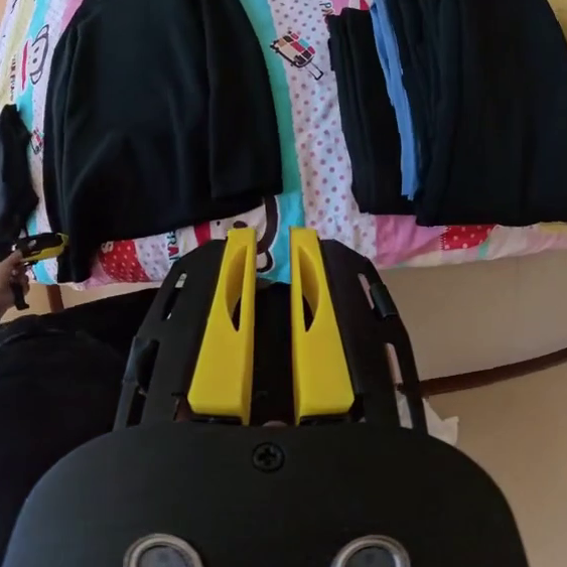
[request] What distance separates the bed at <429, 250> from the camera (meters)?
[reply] 0.385m.
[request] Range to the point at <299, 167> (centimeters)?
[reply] 37.8cm.
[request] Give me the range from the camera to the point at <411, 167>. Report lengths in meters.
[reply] 0.303m.
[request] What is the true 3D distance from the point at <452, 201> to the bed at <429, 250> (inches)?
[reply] 5.6in.
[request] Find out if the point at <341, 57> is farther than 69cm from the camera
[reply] No.
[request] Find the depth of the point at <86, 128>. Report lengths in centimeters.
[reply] 39.8cm.
